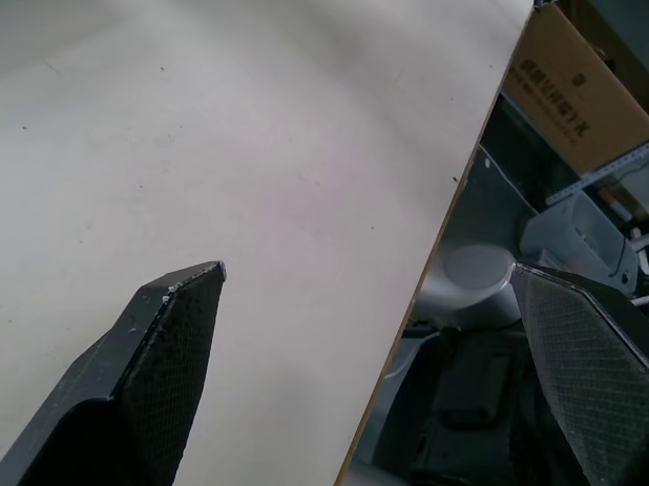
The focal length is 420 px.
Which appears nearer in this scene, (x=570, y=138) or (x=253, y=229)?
(x=253, y=229)

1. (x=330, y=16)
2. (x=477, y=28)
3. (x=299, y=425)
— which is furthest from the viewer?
(x=477, y=28)

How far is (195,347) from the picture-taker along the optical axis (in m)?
0.081

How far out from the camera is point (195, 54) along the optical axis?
0.563 feet

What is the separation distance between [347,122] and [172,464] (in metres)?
0.166

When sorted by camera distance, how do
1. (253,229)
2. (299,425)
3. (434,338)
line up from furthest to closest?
(434,338) > (253,229) > (299,425)

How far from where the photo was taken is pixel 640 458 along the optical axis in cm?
5.9

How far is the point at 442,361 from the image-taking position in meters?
0.361

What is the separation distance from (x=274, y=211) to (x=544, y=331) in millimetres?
102

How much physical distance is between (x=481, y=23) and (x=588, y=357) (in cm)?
33.2

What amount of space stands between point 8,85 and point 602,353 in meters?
0.170

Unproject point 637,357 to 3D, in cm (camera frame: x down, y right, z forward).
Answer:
(1.7, 4.6, 6.0)

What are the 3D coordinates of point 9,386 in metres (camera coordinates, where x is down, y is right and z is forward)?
(0.034, -0.074, 0.097)

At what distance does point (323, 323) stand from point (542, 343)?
0.247 feet

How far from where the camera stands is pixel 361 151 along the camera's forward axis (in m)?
0.197

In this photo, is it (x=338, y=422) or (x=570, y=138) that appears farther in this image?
(x=570, y=138)

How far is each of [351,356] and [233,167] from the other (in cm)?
8.3

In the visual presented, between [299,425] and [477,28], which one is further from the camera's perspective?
[477,28]

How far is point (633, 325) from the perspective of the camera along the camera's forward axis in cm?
6.4

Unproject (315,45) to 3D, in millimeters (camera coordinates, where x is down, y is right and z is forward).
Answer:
(-102, -5, 212)

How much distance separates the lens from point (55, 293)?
0.109 meters

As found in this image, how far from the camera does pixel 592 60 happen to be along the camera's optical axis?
1105mm

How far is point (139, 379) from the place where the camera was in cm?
6.0
